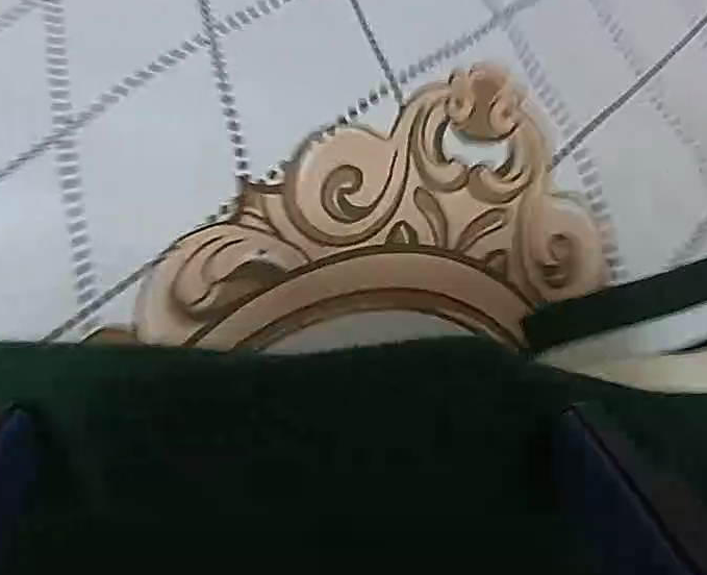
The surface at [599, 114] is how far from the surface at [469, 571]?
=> Roughly 15.2 cm in a straight line.
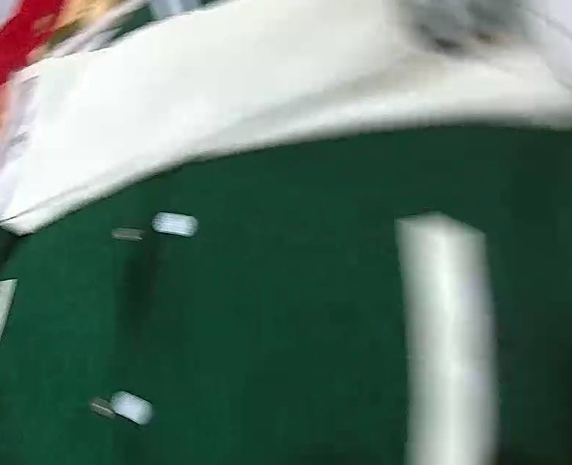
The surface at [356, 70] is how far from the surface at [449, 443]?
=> Roughly 21.7 cm in a straight line.
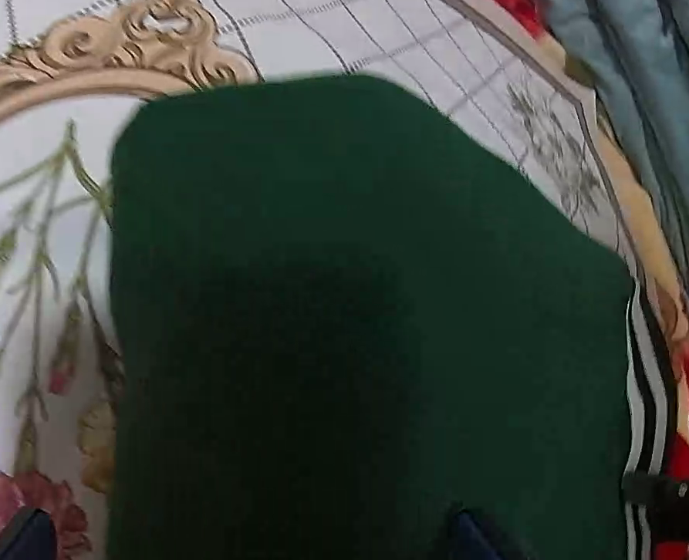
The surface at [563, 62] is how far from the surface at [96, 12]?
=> Roughly 44.3 cm in a straight line.
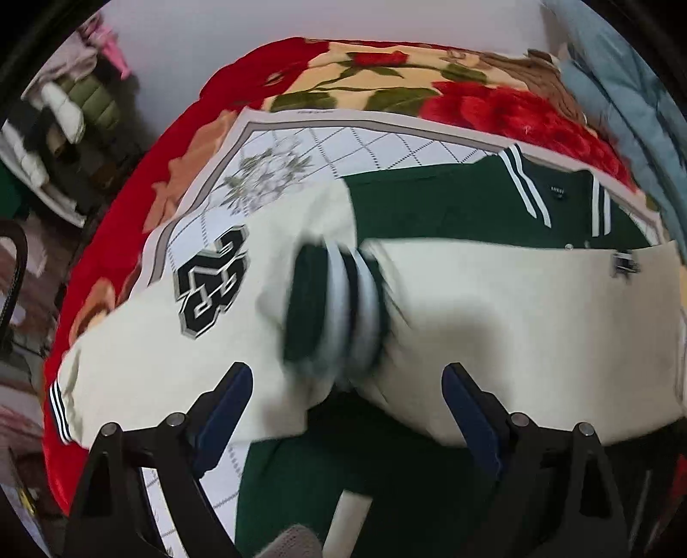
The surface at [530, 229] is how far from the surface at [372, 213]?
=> Roughly 16.8 cm in a straight line.
